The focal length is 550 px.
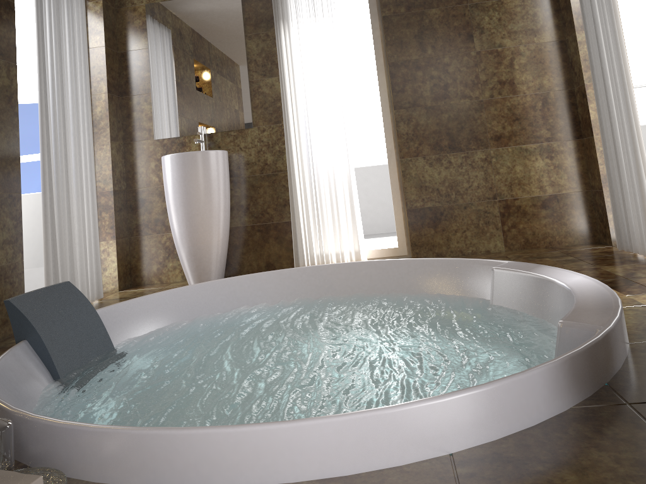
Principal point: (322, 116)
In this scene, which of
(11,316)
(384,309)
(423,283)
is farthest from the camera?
(423,283)

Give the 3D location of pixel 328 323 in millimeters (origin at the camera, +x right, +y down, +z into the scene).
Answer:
(19, 749, 1971)

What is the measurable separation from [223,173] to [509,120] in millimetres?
2046

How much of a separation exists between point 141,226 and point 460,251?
7.67 feet

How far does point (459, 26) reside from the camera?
398cm

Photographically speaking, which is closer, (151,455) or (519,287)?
(151,455)

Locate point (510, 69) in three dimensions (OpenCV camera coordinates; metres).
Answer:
(1.34, -0.34, 3.91)

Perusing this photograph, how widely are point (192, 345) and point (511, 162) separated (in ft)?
8.83

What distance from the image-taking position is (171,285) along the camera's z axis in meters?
3.87

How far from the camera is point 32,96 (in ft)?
13.1

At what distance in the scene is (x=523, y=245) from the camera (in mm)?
3755

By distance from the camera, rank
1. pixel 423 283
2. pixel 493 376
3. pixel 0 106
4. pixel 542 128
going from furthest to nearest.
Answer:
pixel 542 128 > pixel 0 106 > pixel 423 283 > pixel 493 376

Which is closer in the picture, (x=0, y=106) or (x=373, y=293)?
(x=373, y=293)

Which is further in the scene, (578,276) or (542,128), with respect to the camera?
(542,128)

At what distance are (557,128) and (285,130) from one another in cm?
193

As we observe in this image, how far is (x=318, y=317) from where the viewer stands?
207cm

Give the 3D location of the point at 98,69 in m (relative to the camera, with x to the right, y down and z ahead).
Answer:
(-1.67, -0.35, 4.05)

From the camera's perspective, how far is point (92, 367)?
1726 millimetres

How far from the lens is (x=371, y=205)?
644 centimetres

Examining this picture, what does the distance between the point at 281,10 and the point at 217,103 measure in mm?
855

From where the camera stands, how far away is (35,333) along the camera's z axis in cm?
164

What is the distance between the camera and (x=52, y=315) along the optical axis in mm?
1770

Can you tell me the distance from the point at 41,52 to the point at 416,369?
279 centimetres
